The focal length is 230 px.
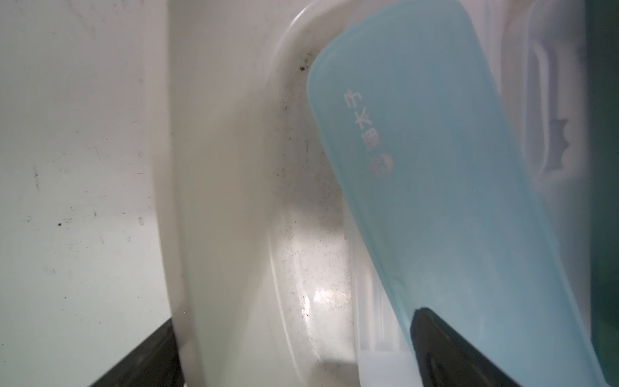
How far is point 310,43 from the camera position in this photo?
0.433 feet

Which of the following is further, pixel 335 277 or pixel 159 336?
pixel 335 277

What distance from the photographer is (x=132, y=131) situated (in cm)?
15.5

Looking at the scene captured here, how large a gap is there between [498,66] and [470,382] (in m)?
0.135

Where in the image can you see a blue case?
(441, 165)

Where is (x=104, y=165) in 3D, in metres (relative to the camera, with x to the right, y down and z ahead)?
(-0.146, -0.018, 0.160)

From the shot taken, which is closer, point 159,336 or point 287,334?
point 159,336

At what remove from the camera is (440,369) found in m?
0.080

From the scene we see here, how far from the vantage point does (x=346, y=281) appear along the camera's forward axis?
151 millimetres

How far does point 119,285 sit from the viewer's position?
17.1 cm

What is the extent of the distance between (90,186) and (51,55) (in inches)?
3.43

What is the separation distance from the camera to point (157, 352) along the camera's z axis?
2.84 inches

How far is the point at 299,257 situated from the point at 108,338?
0.167m

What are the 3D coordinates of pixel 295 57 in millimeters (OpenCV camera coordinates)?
(-9, -75, 135)

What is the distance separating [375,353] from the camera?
0.491 ft

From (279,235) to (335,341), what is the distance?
0.260 ft

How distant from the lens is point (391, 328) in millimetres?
147
